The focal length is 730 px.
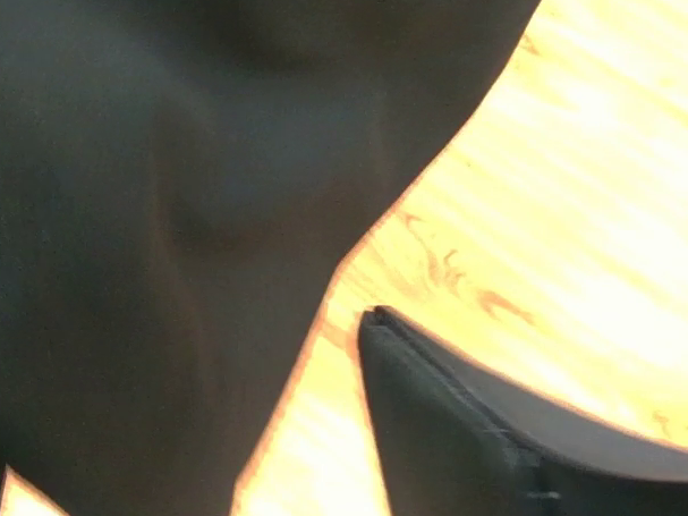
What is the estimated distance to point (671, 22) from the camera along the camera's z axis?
68.3 centimetres

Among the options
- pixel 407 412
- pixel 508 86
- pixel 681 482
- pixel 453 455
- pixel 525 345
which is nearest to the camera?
pixel 681 482

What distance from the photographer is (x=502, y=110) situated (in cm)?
63.5

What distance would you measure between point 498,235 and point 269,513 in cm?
27.0

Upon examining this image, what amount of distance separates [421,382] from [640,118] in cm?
59.4

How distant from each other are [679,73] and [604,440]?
65.1cm

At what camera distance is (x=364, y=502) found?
517mm

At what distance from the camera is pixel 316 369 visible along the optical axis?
0.543 metres

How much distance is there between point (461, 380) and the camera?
0.106 m

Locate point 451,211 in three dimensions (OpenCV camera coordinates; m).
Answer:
(0.080, -0.037, 0.598)

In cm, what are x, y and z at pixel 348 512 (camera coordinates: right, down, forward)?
(0.1, 17.3, 51.3)

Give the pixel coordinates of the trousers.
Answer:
[37,138]

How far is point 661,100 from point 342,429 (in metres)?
0.379

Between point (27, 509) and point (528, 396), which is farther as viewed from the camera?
point (27, 509)

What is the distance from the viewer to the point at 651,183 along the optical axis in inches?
24.71

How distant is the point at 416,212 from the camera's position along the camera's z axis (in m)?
0.595

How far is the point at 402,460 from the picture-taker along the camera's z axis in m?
0.123

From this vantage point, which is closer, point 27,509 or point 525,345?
point 27,509
